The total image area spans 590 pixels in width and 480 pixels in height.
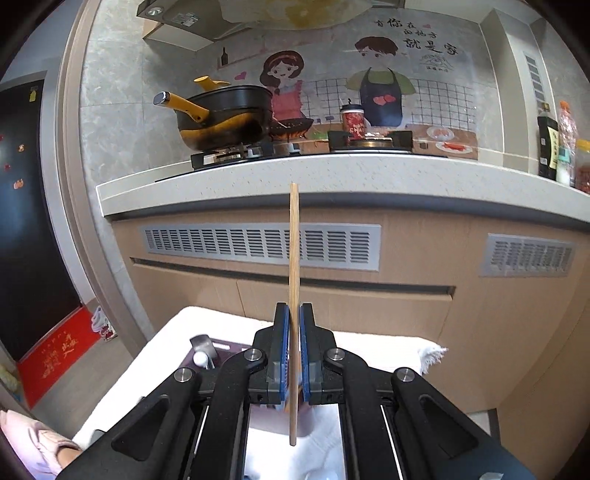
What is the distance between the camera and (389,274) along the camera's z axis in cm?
35.8

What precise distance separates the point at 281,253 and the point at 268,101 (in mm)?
492

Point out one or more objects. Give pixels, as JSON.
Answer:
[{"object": "chopstick", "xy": [294, 236]}]

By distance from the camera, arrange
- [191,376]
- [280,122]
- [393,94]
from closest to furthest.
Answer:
1. [191,376]
2. [393,94]
3. [280,122]

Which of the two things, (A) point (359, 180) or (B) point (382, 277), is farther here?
(B) point (382, 277)

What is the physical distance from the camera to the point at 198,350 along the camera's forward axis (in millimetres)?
284

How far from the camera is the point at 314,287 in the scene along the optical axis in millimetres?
430

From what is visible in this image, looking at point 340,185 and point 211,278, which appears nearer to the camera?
point 340,185

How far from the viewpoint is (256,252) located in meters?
0.43

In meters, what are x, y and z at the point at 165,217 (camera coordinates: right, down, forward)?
(-0.304, -0.080, 0.476)

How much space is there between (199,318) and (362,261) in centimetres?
40.2

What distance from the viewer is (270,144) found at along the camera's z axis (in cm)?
71.7

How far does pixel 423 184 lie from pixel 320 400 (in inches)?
11.55

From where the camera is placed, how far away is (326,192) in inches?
12.41

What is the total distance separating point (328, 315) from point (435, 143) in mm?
738

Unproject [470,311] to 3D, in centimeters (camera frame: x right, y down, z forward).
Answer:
(33.9, 11.6, 32.8)

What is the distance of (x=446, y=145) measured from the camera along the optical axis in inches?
25.48

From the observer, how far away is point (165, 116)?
0.73 meters
